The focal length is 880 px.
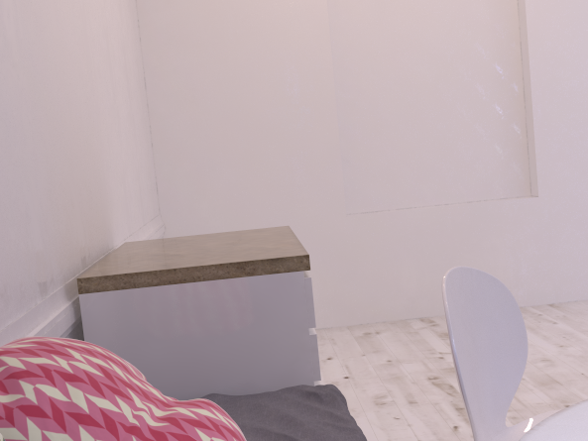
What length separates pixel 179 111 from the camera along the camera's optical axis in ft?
17.7

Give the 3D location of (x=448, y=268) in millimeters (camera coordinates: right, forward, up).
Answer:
(984, 5582, -303)

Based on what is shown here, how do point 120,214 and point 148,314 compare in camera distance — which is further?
point 120,214

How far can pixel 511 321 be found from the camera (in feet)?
6.90

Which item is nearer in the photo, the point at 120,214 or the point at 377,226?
the point at 120,214

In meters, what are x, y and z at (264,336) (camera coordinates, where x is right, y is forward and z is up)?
(-0.08, 2.50, -0.33)

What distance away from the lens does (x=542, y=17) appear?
5498mm

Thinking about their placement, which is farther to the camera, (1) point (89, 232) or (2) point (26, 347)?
(1) point (89, 232)

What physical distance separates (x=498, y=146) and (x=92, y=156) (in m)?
3.23

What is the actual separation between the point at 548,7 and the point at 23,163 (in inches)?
165

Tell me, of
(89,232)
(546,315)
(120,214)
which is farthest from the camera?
(546,315)

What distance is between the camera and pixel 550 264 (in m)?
5.62

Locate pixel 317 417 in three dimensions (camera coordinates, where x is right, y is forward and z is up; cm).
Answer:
(6, 216, -49)

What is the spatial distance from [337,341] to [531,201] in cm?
156

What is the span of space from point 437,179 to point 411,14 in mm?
1062

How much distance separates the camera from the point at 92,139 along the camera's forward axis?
10.6 ft

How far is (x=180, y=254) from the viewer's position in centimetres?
283

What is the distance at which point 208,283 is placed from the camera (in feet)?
8.13

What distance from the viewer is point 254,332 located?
2.50m

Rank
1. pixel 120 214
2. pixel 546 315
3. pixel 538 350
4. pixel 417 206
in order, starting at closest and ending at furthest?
pixel 120 214 → pixel 538 350 → pixel 546 315 → pixel 417 206

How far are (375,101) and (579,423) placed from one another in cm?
427

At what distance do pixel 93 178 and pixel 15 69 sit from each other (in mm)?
1004

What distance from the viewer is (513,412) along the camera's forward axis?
354 centimetres
